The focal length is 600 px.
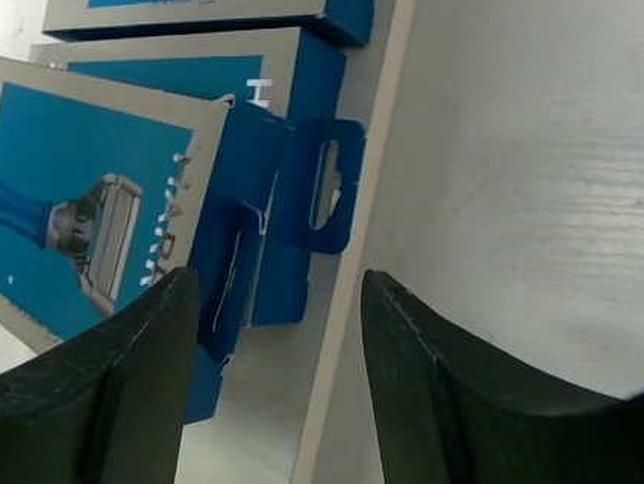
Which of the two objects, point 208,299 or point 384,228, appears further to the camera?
point 384,228

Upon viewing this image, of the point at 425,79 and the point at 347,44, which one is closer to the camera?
the point at 347,44

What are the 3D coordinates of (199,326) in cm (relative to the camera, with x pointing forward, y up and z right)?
(20.0, -2.8, -4.1)

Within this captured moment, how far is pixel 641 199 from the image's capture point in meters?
0.24

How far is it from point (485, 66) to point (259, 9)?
11.5cm

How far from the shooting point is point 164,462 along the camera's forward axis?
0.11 metres

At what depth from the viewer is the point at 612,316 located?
247 millimetres

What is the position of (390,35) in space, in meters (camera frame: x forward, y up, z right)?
(0.233, 0.082, 0.027)

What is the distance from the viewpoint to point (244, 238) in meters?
0.19

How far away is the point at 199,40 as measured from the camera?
242mm

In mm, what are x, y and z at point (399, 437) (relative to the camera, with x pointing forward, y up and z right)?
(101, -32, 12)

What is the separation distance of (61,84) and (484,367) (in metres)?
0.22

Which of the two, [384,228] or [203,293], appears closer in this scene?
[203,293]

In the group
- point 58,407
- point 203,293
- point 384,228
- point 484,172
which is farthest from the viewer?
point 384,228

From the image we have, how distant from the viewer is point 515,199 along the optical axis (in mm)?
269

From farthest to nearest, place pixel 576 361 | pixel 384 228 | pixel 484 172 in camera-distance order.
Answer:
pixel 384 228, pixel 484 172, pixel 576 361

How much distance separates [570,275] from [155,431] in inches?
7.99

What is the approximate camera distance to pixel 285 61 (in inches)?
8.52

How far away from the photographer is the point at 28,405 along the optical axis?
0.06m

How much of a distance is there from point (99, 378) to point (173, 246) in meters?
0.12

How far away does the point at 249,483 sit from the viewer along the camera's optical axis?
0.846 ft

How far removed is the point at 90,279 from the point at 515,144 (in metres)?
0.19

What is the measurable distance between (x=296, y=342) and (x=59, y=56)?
0.19 meters
